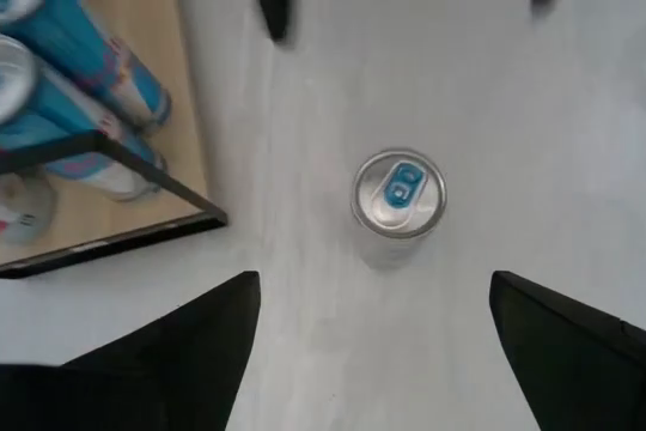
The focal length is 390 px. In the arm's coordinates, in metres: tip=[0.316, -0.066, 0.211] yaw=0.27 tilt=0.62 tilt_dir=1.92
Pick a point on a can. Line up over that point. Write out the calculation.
Can: pixel (19, 108)
Where the gripper would land: (363, 313)
Error right in the picture ≈ -0.166 m
Error up in the picture ≈ 0.091 m
Picture right, in the arm's axes = (cos(yaw), sin(yaw)) = (cos(0.27), sin(0.27)) = (0.964, 0.267)
Picture up, in the arm's axes = (-sin(yaw), cos(yaw)) = (-0.267, 0.964)
Move = error right * picture right + error up * picture up = -0.166 * (0.964, 0.267) + 0.091 * (-0.267, 0.964) = (-0.184, 0.043) m
Target = tip + move = (0.316, -0.066) + (-0.184, 0.043) = (0.132, -0.023) m
Distance to move = sqrt((-0.184)^2 + 0.043^2) = 0.189 m
Lined up before moving (within 0.02 m)? 0.189 >= 0.02, so no
